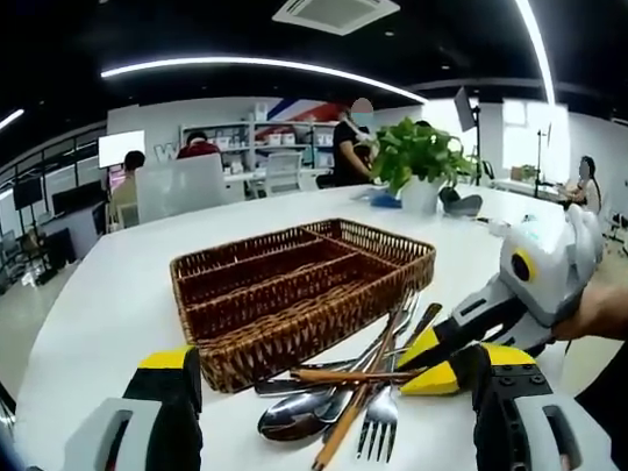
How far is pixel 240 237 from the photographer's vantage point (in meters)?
0.61

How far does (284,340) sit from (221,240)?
0.45 m

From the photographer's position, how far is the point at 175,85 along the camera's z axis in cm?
356.6

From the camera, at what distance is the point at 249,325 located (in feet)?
0.89

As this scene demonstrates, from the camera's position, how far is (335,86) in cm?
495.9

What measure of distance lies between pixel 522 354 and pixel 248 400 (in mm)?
202

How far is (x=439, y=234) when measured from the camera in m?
0.57

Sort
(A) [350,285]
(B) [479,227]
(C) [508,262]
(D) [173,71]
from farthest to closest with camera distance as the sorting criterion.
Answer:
(D) [173,71]
(B) [479,227]
(A) [350,285]
(C) [508,262]

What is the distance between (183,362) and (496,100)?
18.622 ft

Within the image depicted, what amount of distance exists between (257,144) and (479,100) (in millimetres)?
4887

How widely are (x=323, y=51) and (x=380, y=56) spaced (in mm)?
970

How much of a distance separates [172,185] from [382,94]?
582.3 centimetres

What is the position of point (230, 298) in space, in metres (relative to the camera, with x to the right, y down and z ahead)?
(-0.092, 0.068, 0.255)

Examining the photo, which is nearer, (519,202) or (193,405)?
(193,405)

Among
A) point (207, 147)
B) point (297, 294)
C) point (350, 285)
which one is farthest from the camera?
point (207, 147)

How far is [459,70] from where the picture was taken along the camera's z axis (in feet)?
10.55

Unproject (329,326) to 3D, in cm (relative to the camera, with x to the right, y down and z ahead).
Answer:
(1.5, 8.9, 23.2)

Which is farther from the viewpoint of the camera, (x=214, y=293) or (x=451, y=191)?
(x=451, y=191)

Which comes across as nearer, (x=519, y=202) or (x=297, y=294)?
(x=297, y=294)

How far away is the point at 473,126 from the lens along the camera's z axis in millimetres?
1561

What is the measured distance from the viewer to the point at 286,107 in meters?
5.11

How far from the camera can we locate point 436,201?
0.78 m

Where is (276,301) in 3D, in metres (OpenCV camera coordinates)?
(-0.046, 0.080, 0.290)
